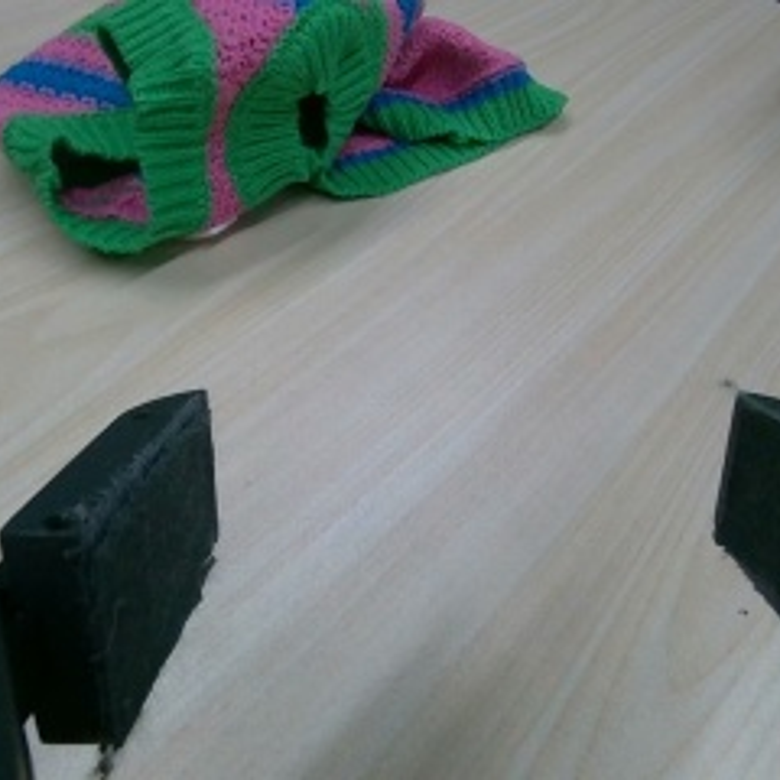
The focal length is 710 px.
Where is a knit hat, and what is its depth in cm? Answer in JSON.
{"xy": [193, 105], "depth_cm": 19.5}
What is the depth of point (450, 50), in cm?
27.0
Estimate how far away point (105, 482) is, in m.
0.072
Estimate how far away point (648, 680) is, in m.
0.148
